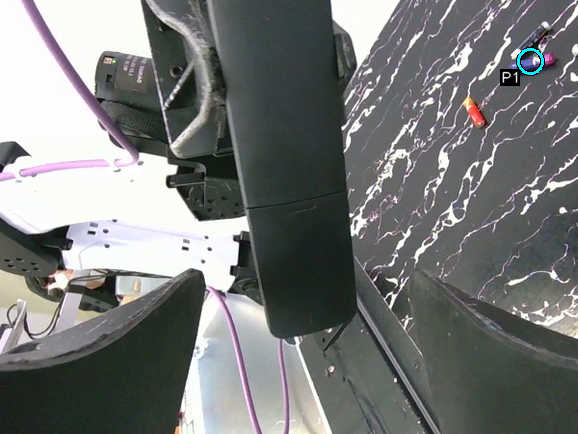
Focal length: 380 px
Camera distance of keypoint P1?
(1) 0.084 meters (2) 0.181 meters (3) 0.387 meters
3
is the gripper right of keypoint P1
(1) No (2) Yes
1
